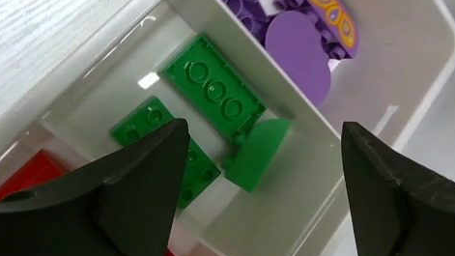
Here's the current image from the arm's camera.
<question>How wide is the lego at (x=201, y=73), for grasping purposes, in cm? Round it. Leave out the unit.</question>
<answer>3</answer>
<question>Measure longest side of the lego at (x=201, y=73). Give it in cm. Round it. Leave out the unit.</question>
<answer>6</answer>
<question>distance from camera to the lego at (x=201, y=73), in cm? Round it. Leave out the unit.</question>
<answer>22</answer>
